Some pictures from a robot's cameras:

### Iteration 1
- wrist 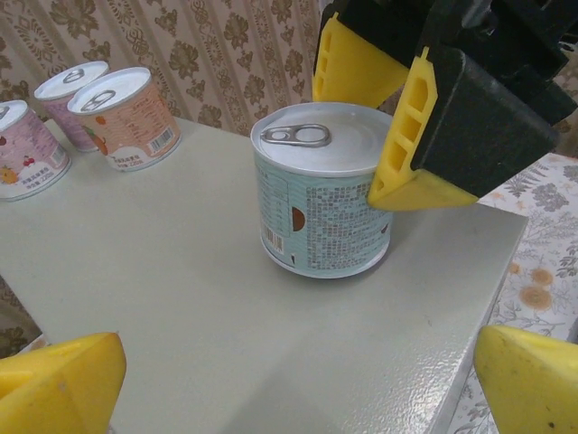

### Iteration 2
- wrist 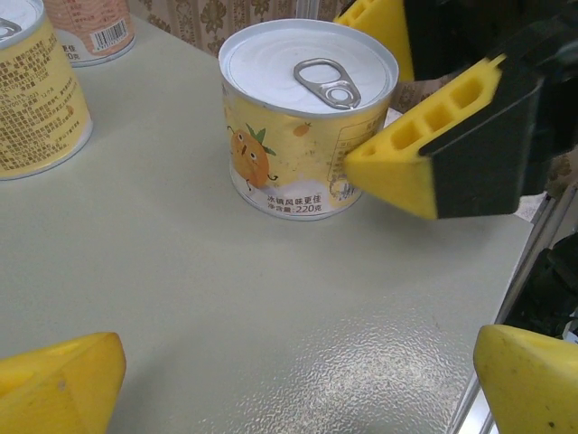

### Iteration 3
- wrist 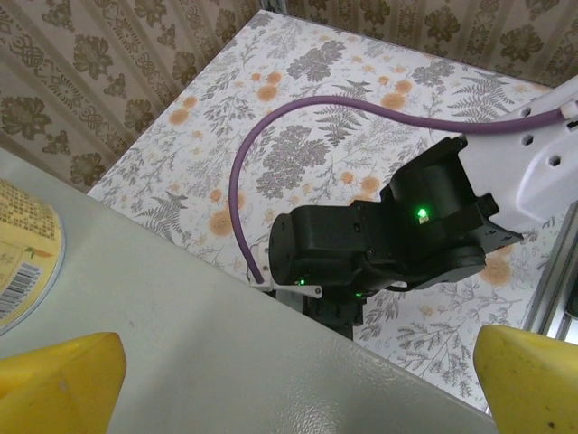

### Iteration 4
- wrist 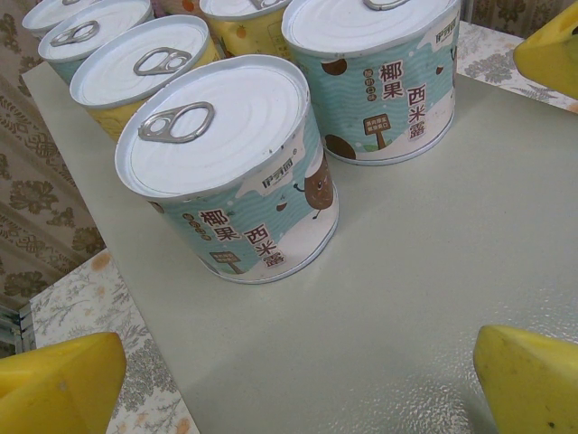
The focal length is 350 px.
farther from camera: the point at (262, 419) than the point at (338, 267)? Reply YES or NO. NO
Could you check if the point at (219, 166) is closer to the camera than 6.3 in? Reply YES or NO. YES
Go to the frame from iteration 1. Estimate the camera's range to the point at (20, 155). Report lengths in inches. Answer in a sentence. The camera sees the point at (20, 155) at a depth of 12.1 in.
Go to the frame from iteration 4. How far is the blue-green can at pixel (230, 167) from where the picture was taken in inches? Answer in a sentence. The scene depth at the blue-green can at pixel (230, 167) is 4.4 in.
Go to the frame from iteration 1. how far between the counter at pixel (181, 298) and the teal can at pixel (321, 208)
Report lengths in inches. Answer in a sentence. The real-world distance between the counter at pixel (181, 298) and the teal can at pixel (321, 208) is approximately 4.2 in.
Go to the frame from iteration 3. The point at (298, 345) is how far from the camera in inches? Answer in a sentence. The distance between the lens and the point at (298, 345) is 5.2 in.
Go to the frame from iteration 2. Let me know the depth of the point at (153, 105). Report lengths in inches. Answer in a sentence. In camera coordinates, the point at (153, 105) has a depth of 8.6 in.
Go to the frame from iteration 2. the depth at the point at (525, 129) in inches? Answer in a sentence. The estimated depth of the point at (525, 129) from the camera is 4.3 in.
